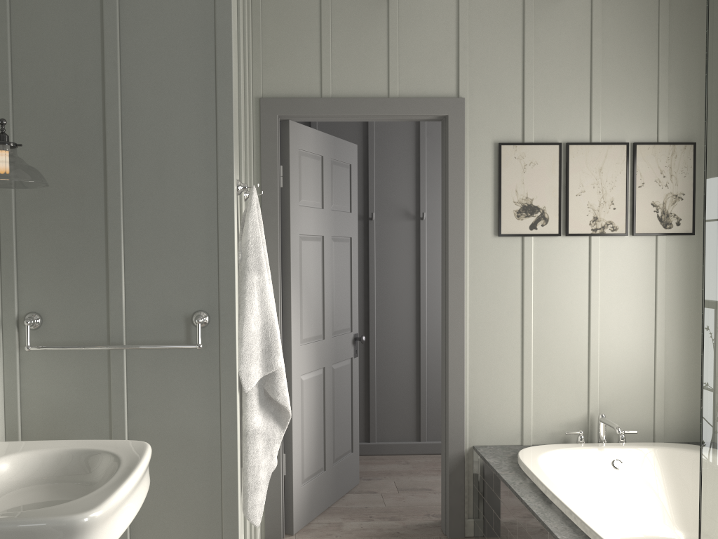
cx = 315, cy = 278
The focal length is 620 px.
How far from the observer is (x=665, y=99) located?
3079 millimetres

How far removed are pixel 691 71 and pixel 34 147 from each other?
3051mm

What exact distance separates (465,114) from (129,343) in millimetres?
1976

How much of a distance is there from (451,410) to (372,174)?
1.90 metres

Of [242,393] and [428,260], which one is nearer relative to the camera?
[242,393]

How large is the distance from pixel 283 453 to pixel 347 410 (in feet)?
2.17

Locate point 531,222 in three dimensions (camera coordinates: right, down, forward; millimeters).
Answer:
(1071, -280, 3078)

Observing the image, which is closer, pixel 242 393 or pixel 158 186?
pixel 158 186

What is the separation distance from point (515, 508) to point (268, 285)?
138cm

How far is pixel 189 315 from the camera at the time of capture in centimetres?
204

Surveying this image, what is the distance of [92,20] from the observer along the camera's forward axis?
2.00 m

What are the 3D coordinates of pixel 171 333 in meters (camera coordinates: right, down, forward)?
(-0.48, 0.18, 2.04)

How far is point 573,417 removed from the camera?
3136 mm

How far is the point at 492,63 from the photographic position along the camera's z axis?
120 inches

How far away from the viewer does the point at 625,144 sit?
3.07m

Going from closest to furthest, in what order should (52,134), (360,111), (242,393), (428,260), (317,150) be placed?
1. (52,134)
2. (242,393)
3. (360,111)
4. (317,150)
5. (428,260)

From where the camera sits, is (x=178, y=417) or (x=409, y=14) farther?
(x=409, y=14)

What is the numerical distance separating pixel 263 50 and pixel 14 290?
1.70 meters

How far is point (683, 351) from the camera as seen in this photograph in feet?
10.3

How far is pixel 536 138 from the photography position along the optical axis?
308 centimetres

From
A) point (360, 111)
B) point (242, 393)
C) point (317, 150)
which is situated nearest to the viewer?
point (242, 393)

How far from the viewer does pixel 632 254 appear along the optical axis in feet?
10.2

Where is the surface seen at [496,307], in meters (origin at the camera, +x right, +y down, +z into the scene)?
(0.91, 0.14, 3.10)
